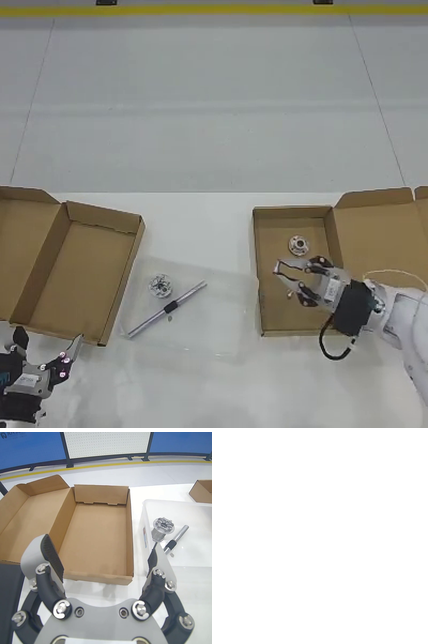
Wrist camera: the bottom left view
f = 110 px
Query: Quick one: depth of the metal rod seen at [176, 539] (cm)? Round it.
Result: Roughly 34 cm.
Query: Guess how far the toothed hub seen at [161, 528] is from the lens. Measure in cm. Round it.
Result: The depth is 31 cm.
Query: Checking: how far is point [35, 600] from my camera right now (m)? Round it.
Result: It's roughly 0.08 m from the lens.
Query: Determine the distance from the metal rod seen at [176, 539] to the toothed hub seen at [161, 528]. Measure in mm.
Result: Straight line: 76 mm.
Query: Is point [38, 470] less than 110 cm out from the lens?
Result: No
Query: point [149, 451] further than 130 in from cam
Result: No
